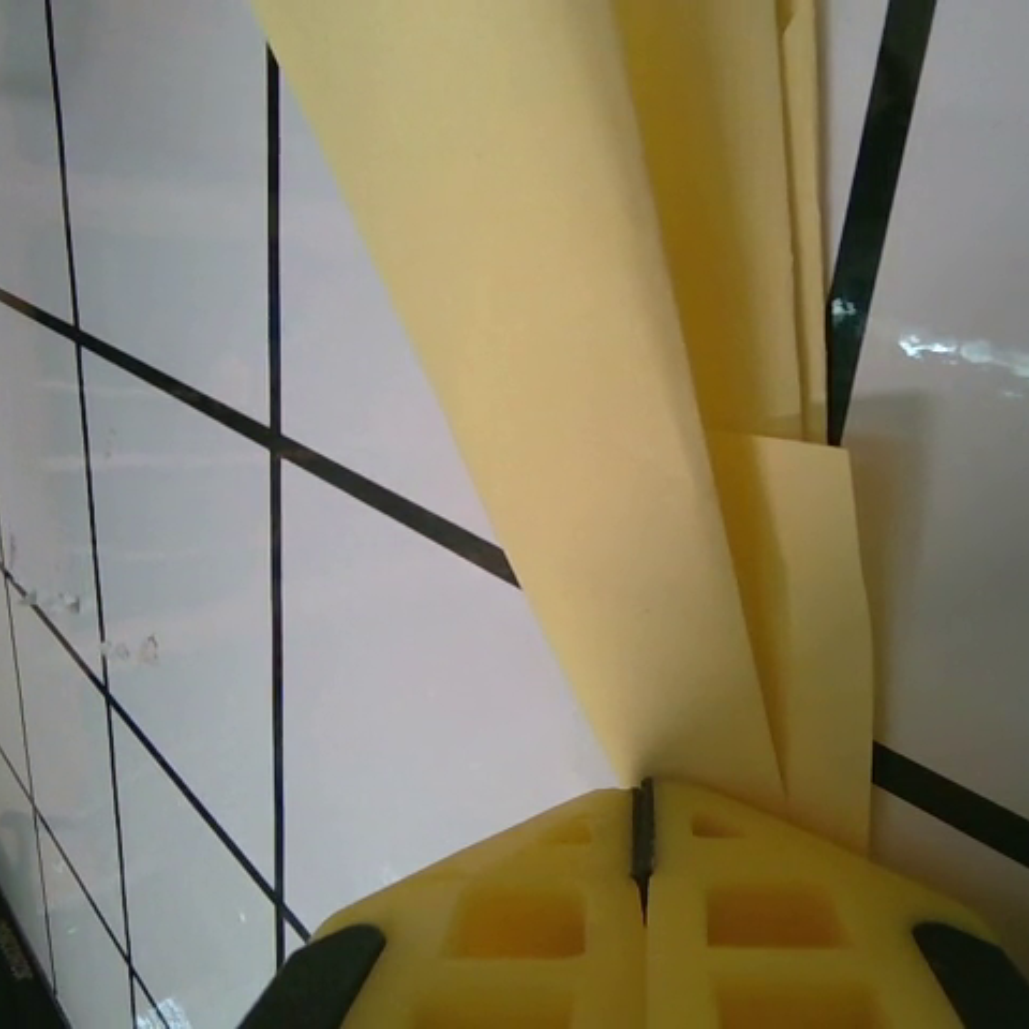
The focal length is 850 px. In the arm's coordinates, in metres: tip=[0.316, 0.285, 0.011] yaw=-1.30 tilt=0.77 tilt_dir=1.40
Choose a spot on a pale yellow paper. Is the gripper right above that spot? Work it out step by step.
Pale yellow paper: pixel (472, 123)
Where the gripper would land: (666, 823)
Offset right in the image ≈ -0.013 m
Offset up in the image ≈ 0.075 m
Image right, in the arm's axes = (cos(yaw), sin(yaw)) = (cos(-1.30), sin(-1.30)) = (0.267, -0.964)
Image up, in the arm's axes = (-sin(yaw), cos(yaw)) = (0.964, 0.267)
Move = offset right · image right + offset up · image up = -0.013 · (0.267, -0.964) + 0.075 · (0.964, 0.267) = (0.069, 0.033) m
New position = tip + move = (0.316, 0.285) + (0.069, 0.033) = (0.385, 0.318) m
Distance to move = √(0.069² + 0.033²) = 0.076 m
Lined up (within 0.02 m)? 0.076 ≥ 0.02, so no
